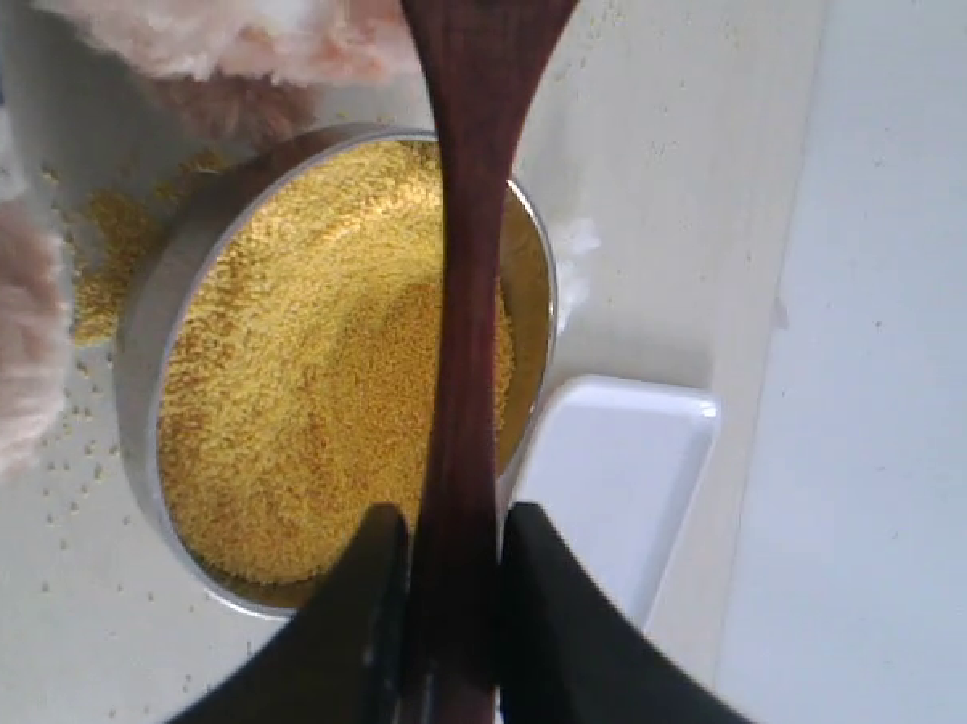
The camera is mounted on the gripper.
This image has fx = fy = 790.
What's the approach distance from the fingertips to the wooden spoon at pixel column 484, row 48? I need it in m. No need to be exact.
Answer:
About 0.01 m
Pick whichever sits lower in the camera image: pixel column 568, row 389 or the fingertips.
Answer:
The fingertips
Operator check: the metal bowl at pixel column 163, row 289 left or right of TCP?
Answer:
Left
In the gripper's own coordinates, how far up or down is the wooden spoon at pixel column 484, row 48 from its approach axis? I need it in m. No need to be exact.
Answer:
Up: 0.07 m
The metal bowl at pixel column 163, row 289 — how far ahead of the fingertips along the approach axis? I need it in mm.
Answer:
About 67 mm
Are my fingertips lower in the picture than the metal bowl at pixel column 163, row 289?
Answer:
Yes
